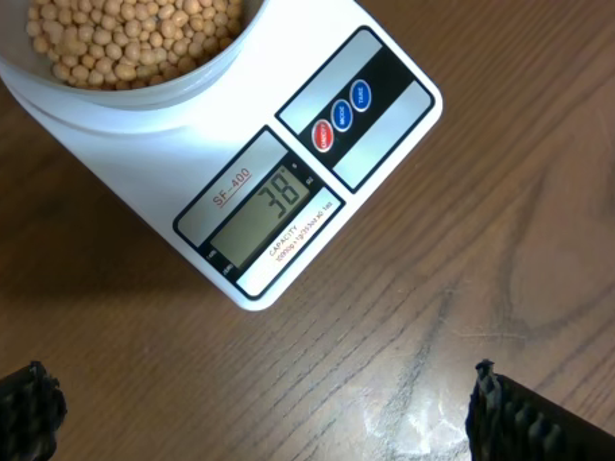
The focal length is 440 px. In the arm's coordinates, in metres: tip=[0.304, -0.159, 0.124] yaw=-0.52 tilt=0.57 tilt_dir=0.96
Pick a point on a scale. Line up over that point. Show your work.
Scale: pixel (246, 167)
Spot straight below the gripper: (253, 338)
Offset right in the picture ~ -0.005 m
Offset up in the picture ~ 0.083 m
Picture right, in the arm's axes = (cos(yaw), sin(yaw)) = (cos(-0.52), sin(-0.52)) = (0.868, -0.497)
Picture up, in the arm's axes = (-sin(yaw), cos(yaw)) = (0.497, 0.868)
Move = offset right * picture right + offset up * picture up = -0.005 * (0.868, -0.497) + 0.083 * (0.497, 0.868) = (0.037, 0.075) m
New position = tip + move = (0.304, -0.159) + (0.037, 0.075) = (0.341, -0.084) m
Distance to move = sqrt(0.037**2 + 0.075**2) = 0.084 m
Lined up before the move (within 0.02 m)? 0.084 >= 0.02, so no
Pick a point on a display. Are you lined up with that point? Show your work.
Display: pixel (279, 197)
Spot straight below the gripper: (253, 338)
Offset right in the picture ~ 0.012 m
Offset up in the picture ~ 0.069 m
Picture right, in the arm's axes = (cos(yaw), sin(yaw)) = (cos(-0.52), sin(-0.52)) = (0.868, -0.497)
Picture up, in the arm's axes = (-sin(yaw), cos(yaw)) = (0.497, 0.868)
Move = offset right * picture right + offset up * picture up = 0.012 * (0.868, -0.497) + 0.069 * (0.497, 0.868) = (0.045, 0.054) m
New position = tip + move = (0.304, -0.159) + (0.045, 0.054) = (0.349, -0.105) m
Distance to move = sqrt(0.045**2 + 0.054**2) = 0.070 m
Lined up (within 0.02 m)? 0.070 >= 0.02, so no
